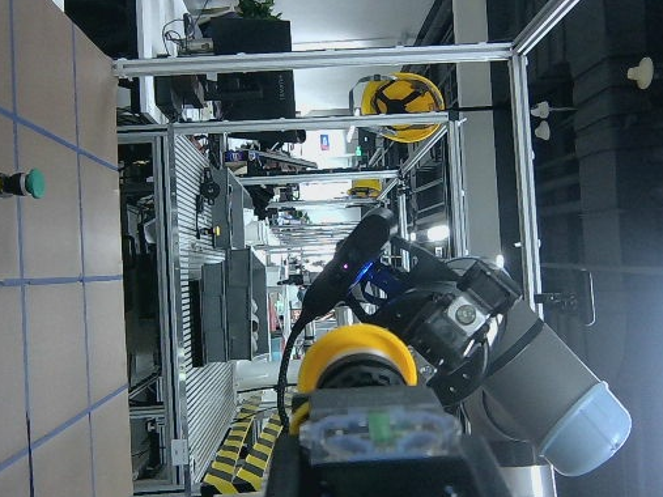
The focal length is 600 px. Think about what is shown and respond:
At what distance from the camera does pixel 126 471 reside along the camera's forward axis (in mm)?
1319

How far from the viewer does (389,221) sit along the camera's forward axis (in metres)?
0.364

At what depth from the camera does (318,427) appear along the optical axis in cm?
14.7

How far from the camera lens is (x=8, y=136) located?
2.811 feet

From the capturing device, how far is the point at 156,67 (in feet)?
4.288

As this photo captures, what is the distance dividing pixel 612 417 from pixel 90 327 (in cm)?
95.6

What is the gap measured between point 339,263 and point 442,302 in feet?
0.310

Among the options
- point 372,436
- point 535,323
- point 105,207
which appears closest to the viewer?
point 372,436

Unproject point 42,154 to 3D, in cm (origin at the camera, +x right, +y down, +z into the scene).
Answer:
(-45.9, -14.9, 96.2)

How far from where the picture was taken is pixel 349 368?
0.195 meters

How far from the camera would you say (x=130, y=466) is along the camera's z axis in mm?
1342

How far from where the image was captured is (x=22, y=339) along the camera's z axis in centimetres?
87.1

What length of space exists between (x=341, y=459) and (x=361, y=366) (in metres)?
0.058

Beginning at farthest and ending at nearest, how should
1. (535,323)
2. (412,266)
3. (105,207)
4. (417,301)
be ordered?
(105,207), (535,323), (412,266), (417,301)

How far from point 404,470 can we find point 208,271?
2.048 metres

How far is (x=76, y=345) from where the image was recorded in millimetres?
1069

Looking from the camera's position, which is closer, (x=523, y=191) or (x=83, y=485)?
(x=83, y=485)

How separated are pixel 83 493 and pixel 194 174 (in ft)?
4.273

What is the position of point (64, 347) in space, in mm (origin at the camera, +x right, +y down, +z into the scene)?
(-448, 166, 1016)

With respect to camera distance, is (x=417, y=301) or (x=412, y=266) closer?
(x=417, y=301)

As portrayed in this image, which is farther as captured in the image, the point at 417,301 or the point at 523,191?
the point at 523,191

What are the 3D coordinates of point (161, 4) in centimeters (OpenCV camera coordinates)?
(-59.0, -84.8, 210.2)

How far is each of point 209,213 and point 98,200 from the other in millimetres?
1223
